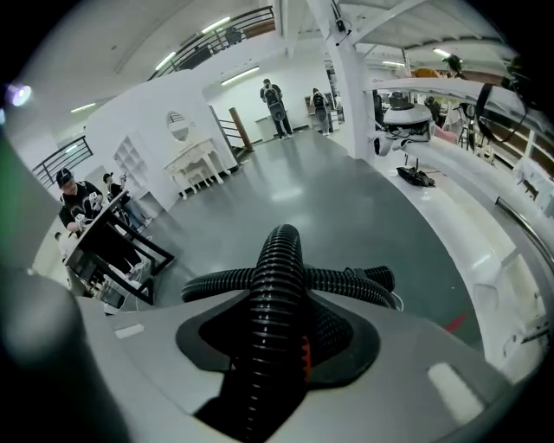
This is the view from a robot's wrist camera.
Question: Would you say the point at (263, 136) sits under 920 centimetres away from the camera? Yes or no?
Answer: Yes.

